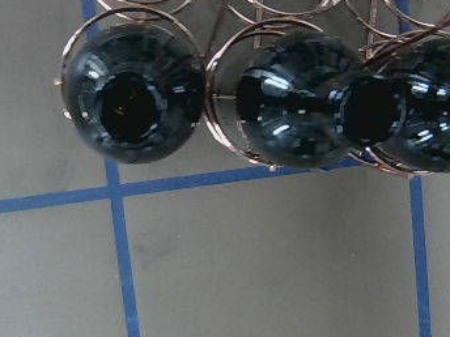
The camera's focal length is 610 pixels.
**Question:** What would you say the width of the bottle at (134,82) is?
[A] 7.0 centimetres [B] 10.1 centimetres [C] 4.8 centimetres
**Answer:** [A] 7.0 centimetres

